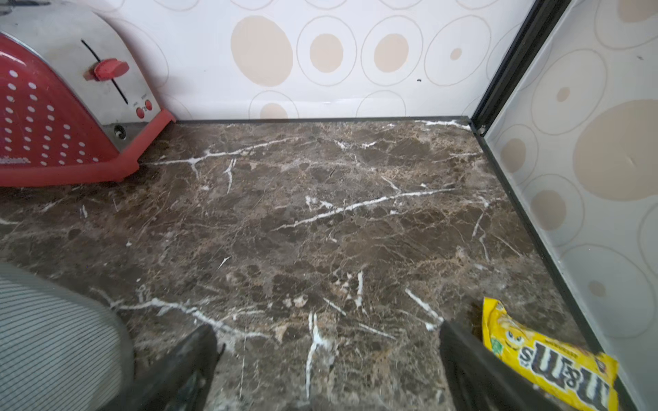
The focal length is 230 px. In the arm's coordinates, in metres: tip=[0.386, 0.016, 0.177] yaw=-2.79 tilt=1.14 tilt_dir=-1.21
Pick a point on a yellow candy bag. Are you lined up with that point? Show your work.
Yellow candy bag: at (548, 363)
Going straight down, the gripper lands at: (331, 373)
Error right in the image ≈ 0.200 m
Error up in the image ≈ 0.006 m
Image right, in the arm's axes = (cos(yaw), sin(yaw)) = (cos(-2.79), sin(-2.79)) = (-0.939, -0.344)
Image up, in the arm's axes = (-sin(yaw), cos(yaw)) = (0.344, -0.939)
Move = error right × image right + error up × image up = 0.200 × (-0.939, -0.344) + 0.006 × (0.344, -0.939) = (-0.186, -0.074) m
Target = tip + move = (0.386, 0.016) + (-0.186, -0.074) = (0.200, -0.058) m
Distance to move = √((-0.186)² + (-0.074)²) = 0.200 m
Lined up (within 0.02 m)? 0.200 ≥ 0.02, so no
